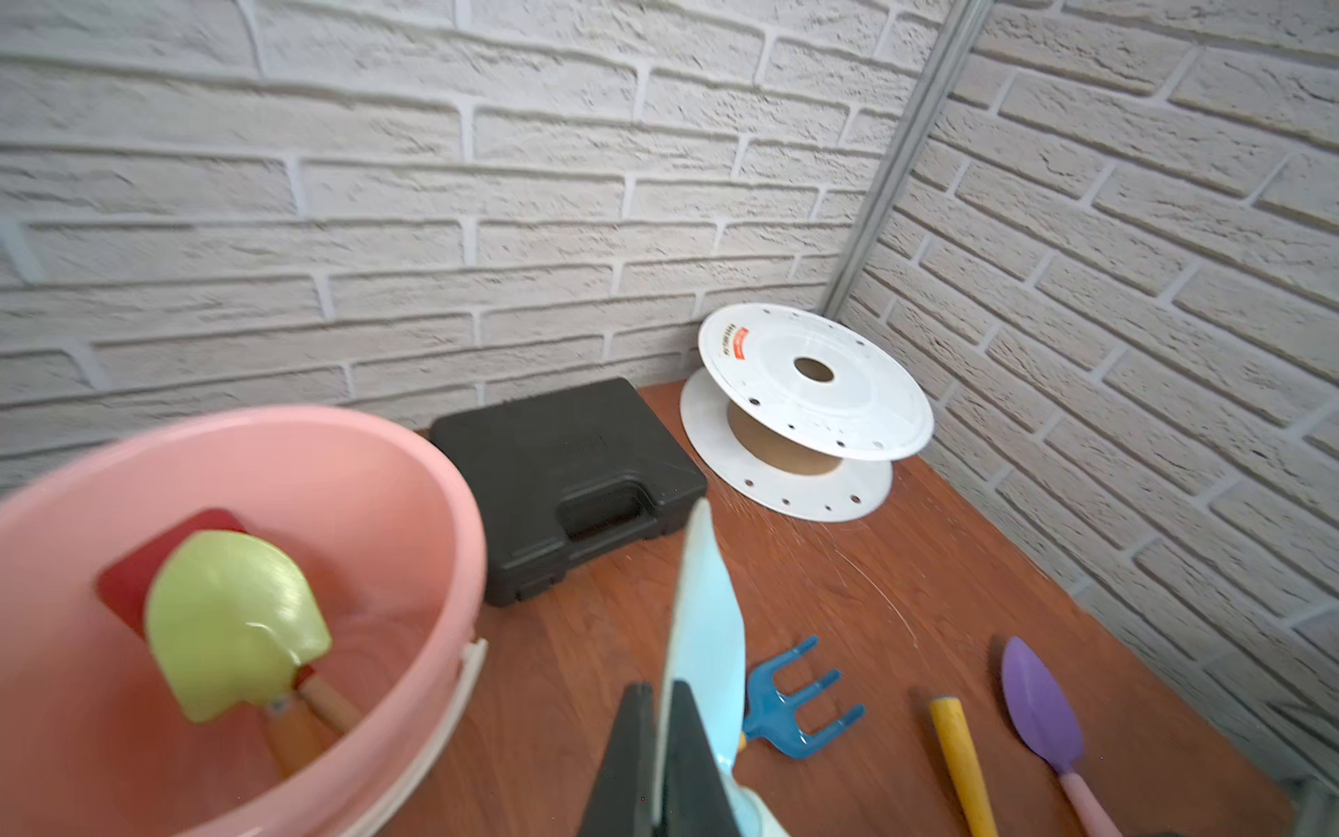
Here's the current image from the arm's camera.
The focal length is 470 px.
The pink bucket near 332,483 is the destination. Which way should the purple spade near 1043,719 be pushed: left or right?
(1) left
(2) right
(1) left
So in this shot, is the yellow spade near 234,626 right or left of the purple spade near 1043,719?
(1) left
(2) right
(1) left
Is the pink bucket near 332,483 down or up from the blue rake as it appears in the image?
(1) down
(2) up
(2) up
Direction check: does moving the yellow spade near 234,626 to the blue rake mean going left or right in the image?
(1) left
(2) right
(2) right
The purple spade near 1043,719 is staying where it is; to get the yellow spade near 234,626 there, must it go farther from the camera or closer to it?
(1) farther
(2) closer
(1) farther
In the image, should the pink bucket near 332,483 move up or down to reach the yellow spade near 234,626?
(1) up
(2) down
(2) down
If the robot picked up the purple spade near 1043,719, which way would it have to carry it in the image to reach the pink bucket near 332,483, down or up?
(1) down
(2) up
(2) up
